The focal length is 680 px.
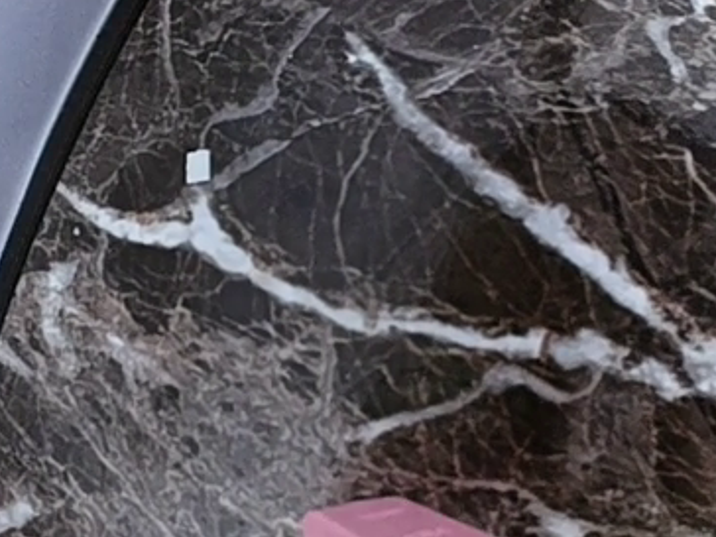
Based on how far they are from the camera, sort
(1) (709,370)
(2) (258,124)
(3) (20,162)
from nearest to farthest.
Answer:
(1) (709,370) → (2) (258,124) → (3) (20,162)

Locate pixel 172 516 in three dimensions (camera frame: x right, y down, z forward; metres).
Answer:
(-0.040, 0.051, 0.131)

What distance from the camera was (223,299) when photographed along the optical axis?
0.130m

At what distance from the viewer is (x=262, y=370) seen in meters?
0.127

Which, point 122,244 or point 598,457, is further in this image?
point 122,244

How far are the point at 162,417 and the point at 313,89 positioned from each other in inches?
2.84

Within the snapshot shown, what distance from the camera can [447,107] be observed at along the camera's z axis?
0.395 ft

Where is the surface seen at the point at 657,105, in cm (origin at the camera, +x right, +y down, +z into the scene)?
(5.3, -3.0, 11.0)

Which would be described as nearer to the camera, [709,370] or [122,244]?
[709,370]

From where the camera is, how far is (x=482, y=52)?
0.119m

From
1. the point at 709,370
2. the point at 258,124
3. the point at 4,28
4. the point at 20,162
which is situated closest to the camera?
the point at 709,370

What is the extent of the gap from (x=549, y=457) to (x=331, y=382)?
42mm

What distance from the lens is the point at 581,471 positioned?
0.110 metres

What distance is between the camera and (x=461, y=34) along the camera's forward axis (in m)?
0.121

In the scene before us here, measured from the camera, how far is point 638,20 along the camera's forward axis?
11.2 cm

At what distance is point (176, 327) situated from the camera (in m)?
0.133

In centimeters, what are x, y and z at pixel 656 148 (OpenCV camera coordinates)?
(5.2, -2.2, 11.0)

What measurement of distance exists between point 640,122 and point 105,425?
12.3 centimetres

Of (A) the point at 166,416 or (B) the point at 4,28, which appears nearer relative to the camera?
(A) the point at 166,416

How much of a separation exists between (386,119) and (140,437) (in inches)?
3.20

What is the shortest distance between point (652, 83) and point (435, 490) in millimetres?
84

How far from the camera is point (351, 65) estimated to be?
0.413 ft

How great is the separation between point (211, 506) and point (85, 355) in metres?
0.043
